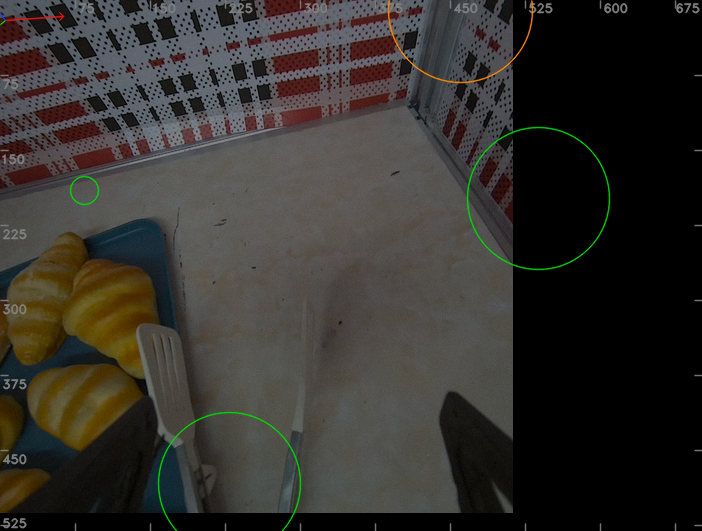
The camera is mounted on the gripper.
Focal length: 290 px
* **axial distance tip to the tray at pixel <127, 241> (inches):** 11
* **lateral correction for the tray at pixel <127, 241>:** left
